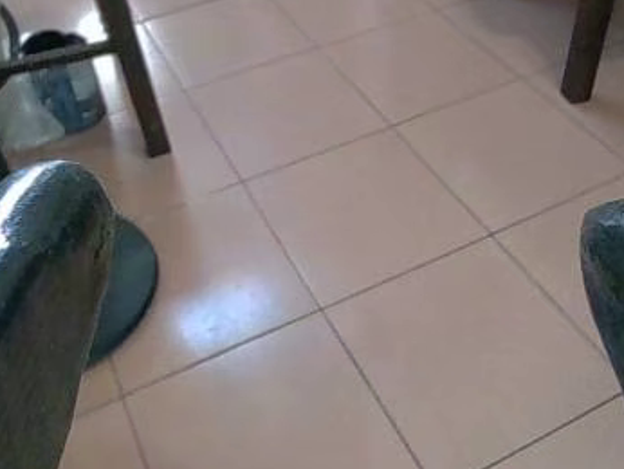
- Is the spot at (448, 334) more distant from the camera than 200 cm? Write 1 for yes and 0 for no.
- 0
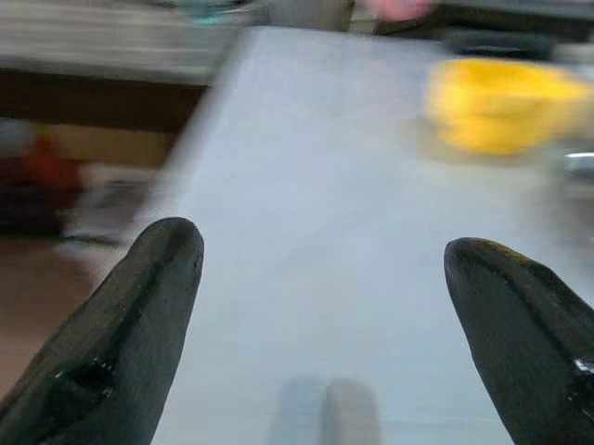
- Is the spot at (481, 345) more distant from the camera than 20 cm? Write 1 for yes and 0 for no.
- 0
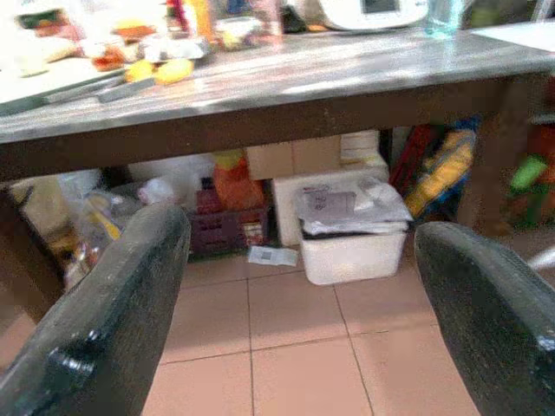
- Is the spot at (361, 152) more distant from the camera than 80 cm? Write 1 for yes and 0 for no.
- 1
